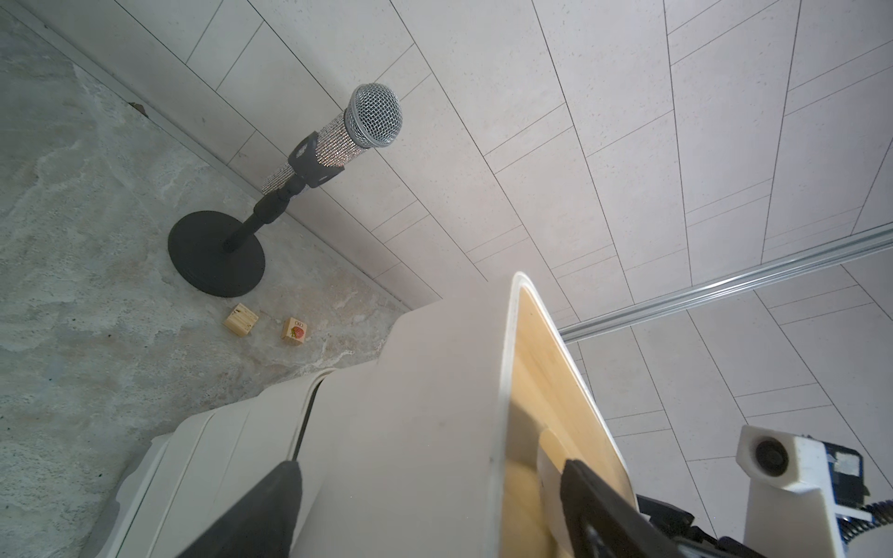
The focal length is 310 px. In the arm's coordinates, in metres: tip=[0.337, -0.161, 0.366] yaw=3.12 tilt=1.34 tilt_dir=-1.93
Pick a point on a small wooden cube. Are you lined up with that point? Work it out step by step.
Small wooden cube: pixel (240, 322)
Where the gripper would land, going straight down: (433, 469)
Offset right in the picture ~ 0.038 m (measured in the arm's xy plane; from this camera angle, the point appears left of the landing spot)
Offset up in the picture ~ 0.208 m
Picture right, in the arm's axes = (cos(yaw), sin(yaw)) = (cos(3.12), sin(3.12)) = (-1.000, 0.022)
Picture up, in the arm's axes = (-sin(yaw), cos(yaw)) = (-0.022, -1.000)
Move = offset right * picture right + offset up * picture up = 0.038 * (-1.000, 0.022) + 0.208 * (-0.022, -1.000) = (-0.043, -0.207) m
Target = tip + move = (0.337, -0.161) + (-0.043, -0.207) = (0.294, -0.368) m
Distance to move = sqrt((-0.043)**2 + (-0.207)**2) = 0.211 m
Lined up (within 0.02 m)? 0.211 >= 0.02, so no
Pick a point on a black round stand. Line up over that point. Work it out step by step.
Black round stand: pixel (221, 274)
Where the gripper would land, going straight down: (433, 469)
Offset right in the picture ~ -0.006 m
Offset up in the picture ~ 0.254 m
Picture right, in the arm's axes = (cos(yaw), sin(yaw)) = (cos(3.12), sin(3.12)) = (-1.000, 0.022)
Picture up, in the arm's axes = (-sin(yaw), cos(yaw)) = (-0.022, -1.000)
Move = offset right * picture right + offset up * picture up = -0.006 * (-1.000, 0.022) + 0.254 * (-0.022, -1.000) = (0.000, -0.254) m
Target = tip + move = (0.337, -0.161) + (0.000, -0.254) = (0.337, -0.415) m
Distance to move = sqrt(0.000**2 + (-0.254)**2) = 0.254 m
Lined up to begin with (within 0.02 m)? 0.254 >= 0.02, so no
